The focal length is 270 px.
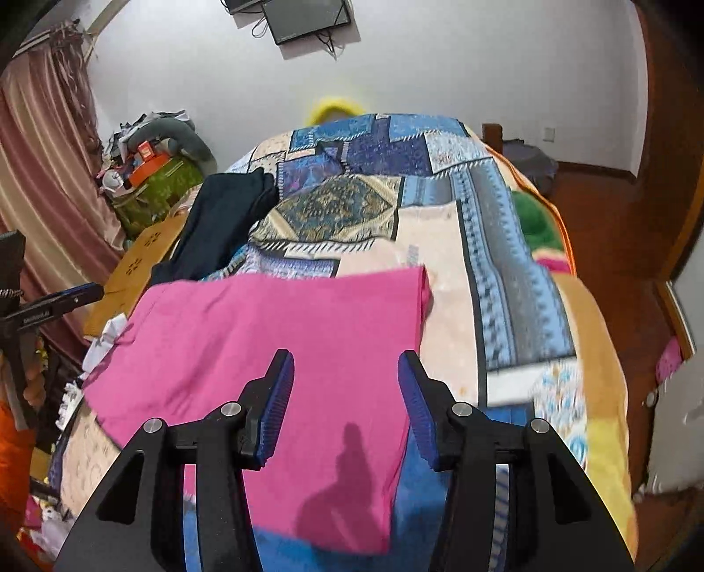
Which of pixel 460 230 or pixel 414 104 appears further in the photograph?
pixel 414 104

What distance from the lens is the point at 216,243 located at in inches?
17.07

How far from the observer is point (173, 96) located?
3.813 ft

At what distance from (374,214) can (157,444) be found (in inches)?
15.89

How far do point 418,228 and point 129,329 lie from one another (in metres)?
0.406

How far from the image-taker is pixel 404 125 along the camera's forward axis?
582 millimetres

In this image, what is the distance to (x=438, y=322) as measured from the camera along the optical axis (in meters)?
0.248

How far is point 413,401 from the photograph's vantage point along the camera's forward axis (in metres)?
0.092

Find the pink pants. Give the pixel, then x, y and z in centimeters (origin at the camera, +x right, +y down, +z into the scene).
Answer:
(281,342), at (-5.4, 4.4, 22.9)

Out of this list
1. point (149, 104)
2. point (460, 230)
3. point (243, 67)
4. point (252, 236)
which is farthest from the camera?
point (149, 104)

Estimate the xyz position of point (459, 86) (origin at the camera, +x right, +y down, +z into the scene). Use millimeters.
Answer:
(607, -1085, 1031)

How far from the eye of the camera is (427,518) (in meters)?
0.128

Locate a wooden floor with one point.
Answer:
[615,245]

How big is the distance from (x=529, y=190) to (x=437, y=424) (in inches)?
16.22

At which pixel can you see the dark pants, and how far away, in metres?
[219, 220], 0.496 metres

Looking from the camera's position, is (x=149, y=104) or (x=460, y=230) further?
(x=149, y=104)

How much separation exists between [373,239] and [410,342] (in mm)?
183

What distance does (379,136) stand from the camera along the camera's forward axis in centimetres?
59.5

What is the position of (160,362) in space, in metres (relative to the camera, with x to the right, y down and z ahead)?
(-0.168, 0.065, 0.203)

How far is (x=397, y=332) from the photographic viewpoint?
238 mm
